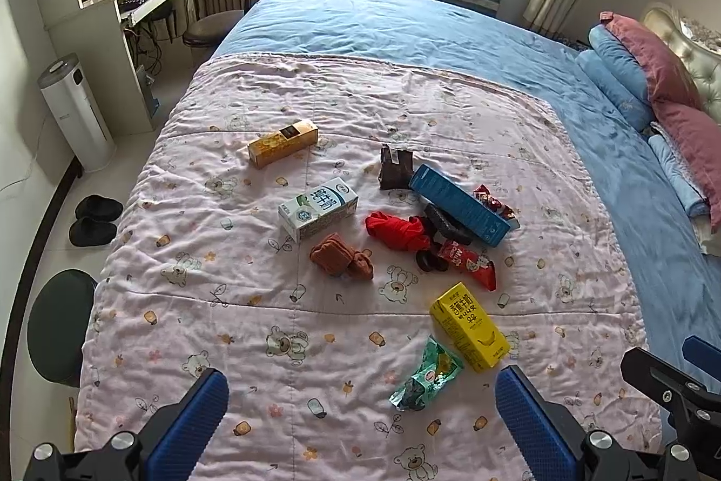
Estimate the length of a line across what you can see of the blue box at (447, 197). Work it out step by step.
Physical size ≈ 17.5 cm
Edge pixels: (413, 175), (504, 235)
Apparent size = √((504 - 413)² + (235 - 175)²) = 109 px
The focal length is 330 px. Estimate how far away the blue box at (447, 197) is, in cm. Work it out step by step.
Distance = focal length · physical size / apparent size = 330 · 17.5 / 109 = 53.0 cm
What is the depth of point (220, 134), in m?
0.563
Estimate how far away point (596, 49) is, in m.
1.076
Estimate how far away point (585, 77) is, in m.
1.161
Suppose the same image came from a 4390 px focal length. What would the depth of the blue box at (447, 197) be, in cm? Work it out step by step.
Distance = focal length · physical size / apparent size = 4390 · 17.5 / 109 = 704.8 cm
